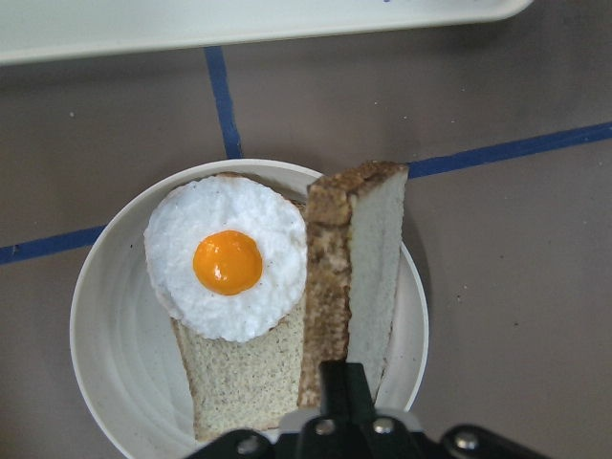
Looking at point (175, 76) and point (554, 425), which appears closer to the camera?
point (175, 76)

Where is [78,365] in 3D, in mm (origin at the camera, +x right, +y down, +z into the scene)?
(-126, 75, 243)

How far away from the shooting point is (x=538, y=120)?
0.265 m

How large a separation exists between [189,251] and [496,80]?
20.1cm

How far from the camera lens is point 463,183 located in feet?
0.878

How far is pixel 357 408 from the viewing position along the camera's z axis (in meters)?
0.125

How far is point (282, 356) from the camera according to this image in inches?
10.07

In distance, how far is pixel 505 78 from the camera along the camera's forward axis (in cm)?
26.1

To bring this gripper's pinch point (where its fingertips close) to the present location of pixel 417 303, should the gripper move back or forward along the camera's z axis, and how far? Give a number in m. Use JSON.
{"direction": "forward", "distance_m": 0.089}

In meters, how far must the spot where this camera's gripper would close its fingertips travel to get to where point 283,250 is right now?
0.096

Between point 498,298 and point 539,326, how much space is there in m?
0.033

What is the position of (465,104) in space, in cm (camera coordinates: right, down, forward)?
(9.2, -7.3, 26.2)

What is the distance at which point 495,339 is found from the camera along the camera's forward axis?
11.07 inches

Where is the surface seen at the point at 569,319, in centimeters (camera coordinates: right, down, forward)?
(16.6, 5.7, 28.1)

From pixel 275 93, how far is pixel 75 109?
11.5cm

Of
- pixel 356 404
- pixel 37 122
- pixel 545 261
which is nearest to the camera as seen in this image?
pixel 356 404

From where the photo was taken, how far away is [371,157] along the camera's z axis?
263 millimetres

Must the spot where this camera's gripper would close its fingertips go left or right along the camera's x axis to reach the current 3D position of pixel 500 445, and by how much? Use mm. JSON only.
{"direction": "right", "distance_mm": 33}

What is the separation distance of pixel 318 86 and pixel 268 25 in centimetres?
4.3

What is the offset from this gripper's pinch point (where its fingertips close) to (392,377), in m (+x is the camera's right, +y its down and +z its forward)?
(0.038, 0.030, 0.104)

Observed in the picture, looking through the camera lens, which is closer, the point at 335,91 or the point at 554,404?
the point at 335,91

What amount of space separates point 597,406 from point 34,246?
14.48 inches

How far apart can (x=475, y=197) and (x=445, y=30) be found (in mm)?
99

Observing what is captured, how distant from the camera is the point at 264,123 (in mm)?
258

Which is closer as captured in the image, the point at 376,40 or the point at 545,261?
the point at 376,40

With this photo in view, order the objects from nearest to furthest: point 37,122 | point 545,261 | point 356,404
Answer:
point 356,404 < point 37,122 < point 545,261

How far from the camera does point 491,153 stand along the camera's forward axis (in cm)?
26.6
